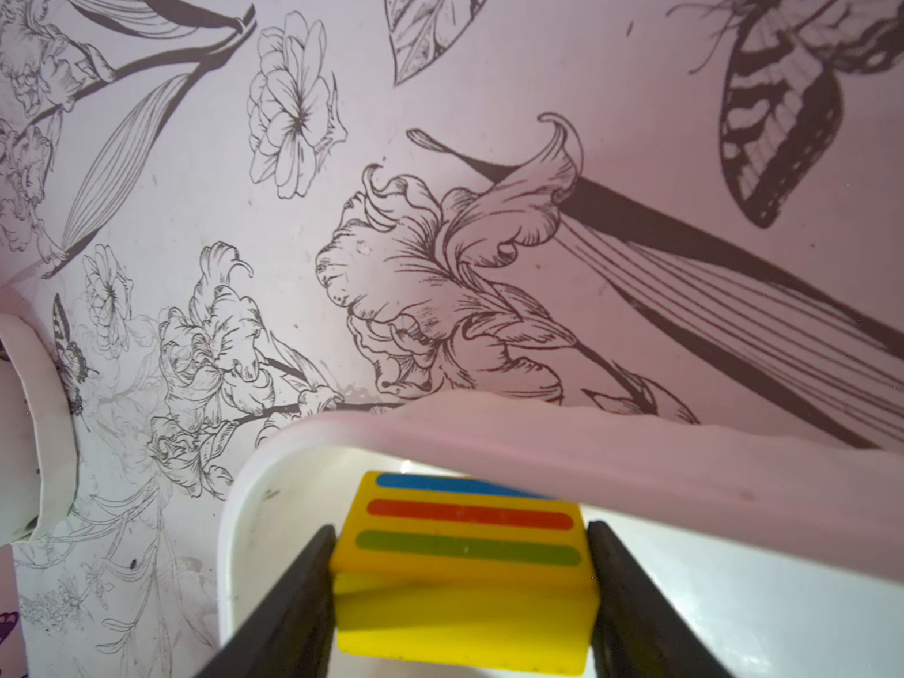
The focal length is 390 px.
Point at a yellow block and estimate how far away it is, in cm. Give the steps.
Location: (457, 621)
Edge pixels: (332, 559), (597, 586)
Apparent size = √((597 − 332)² + (586 − 559)²) = 266 px
Actual size ≈ 5.4 cm
Depth = focal length × actual size ÷ apparent size = 390 × 5.4 ÷ 266 = 7.9 cm
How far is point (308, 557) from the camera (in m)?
0.08
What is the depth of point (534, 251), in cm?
12.3
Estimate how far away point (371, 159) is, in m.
0.15
